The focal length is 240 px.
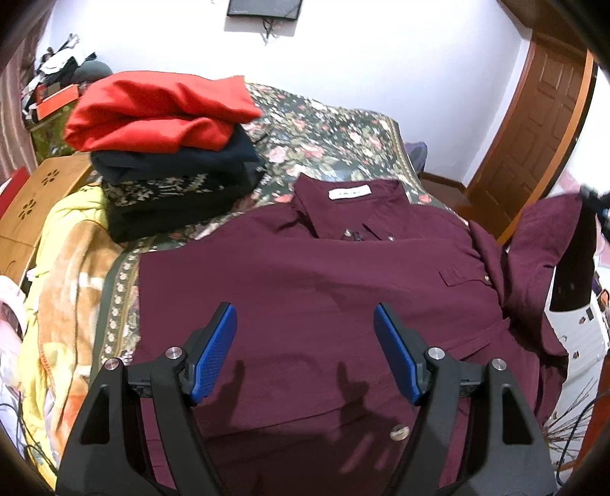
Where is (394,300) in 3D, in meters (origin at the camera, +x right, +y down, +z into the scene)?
(0.084, 0.050, 0.206)

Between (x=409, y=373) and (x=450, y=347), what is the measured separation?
16.1 centimetres

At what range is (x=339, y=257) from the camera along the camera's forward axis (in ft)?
0.838

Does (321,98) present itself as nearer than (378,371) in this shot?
No

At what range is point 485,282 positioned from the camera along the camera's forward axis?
223mm

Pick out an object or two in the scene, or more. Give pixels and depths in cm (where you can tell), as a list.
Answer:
- floral bedspread (328, 130): 64.2 cm
- raised sleeve (549, 229)
- maroon button-up shirt (324, 279): 23.1 cm
- wooden door (534, 126)
- yellow-orange blanket (65, 282)

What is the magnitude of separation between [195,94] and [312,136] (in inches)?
17.20

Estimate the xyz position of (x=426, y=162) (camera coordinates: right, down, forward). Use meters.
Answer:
(1.063, -0.734, 1.759)

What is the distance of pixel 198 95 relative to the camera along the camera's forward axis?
0.209 meters

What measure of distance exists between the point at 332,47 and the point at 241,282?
1.481 meters

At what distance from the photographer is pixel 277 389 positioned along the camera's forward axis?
0.486ft

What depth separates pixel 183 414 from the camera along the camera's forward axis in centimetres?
4.6

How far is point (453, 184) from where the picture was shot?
195.0cm

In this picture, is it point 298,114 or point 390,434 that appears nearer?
point 390,434

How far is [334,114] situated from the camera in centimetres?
66.8

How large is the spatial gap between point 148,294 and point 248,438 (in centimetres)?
20.8

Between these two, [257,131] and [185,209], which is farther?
[257,131]

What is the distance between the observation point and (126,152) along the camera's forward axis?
204 millimetres
